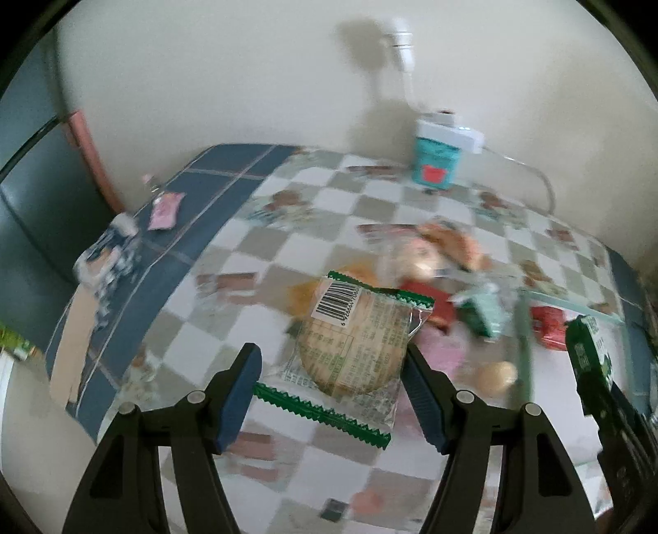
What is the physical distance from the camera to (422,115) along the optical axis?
350mm

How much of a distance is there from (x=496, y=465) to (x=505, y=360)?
0.422 ft

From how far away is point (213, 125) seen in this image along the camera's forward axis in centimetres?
53.9

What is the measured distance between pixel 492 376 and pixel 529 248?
10.75 inches

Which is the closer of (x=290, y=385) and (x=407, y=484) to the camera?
(x=290, y=385)

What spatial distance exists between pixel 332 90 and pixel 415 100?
0.17 metres

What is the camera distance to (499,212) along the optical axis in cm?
38.5

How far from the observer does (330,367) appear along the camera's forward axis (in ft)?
0.34

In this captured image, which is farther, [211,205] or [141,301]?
[211,205]

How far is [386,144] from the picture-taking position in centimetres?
45.6

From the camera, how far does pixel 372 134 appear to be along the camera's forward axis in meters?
0.45

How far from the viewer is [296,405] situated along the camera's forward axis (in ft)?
0.30

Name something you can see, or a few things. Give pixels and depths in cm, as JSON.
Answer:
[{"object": "checked tablecloth", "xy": [313, 214], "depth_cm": 38.4}, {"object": "pink packet", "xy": [165, 210], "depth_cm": 37.5}, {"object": "round cracker", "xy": [354, 341], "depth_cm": 10.9}, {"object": "teal box", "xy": [436, 160], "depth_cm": 37.1}]

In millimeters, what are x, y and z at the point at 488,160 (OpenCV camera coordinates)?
(321, -243, 385)

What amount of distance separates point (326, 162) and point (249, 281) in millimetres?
304

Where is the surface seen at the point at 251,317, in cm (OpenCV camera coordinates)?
(-9.1, 4.1, 28.8)

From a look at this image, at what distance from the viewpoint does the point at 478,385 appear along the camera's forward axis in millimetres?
226

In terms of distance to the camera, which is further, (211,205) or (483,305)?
(211,205)
